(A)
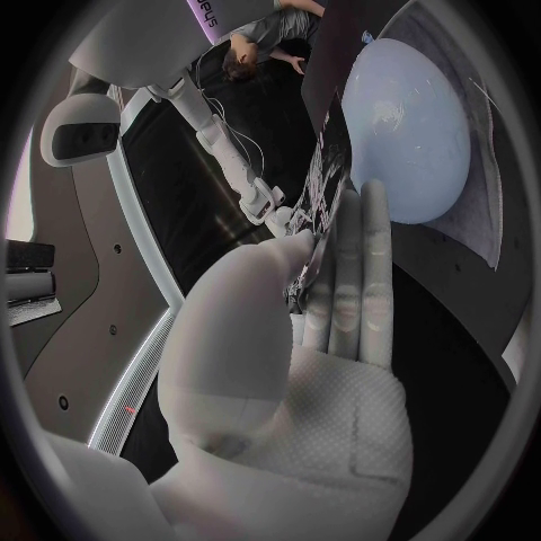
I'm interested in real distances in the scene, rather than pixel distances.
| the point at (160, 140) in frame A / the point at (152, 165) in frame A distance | 19.9 centimetres. |
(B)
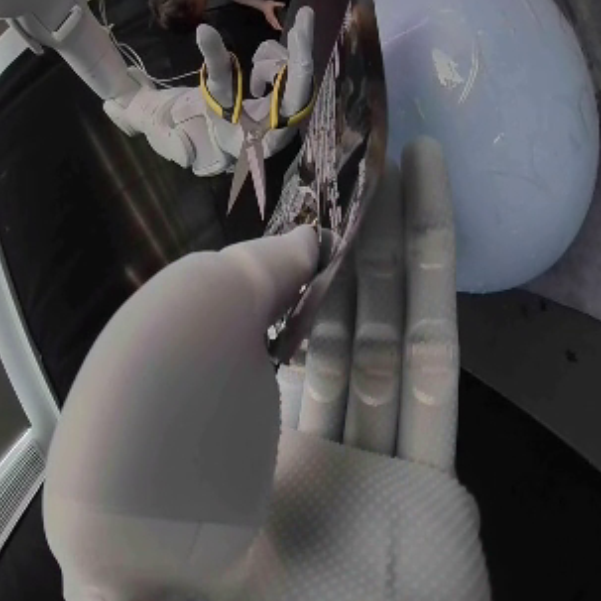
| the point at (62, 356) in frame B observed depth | 105.6 centimetres. |
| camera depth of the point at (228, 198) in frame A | 127.8 centimetres. |
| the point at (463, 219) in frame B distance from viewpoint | 11.9 centimetres. |
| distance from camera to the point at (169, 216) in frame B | 119.6 centimetres. |
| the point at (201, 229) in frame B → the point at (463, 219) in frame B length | 129.1 centimetres. |
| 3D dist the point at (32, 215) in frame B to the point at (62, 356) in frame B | 63.2 centimetres. |
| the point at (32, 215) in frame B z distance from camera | 88.5 centimetres. |
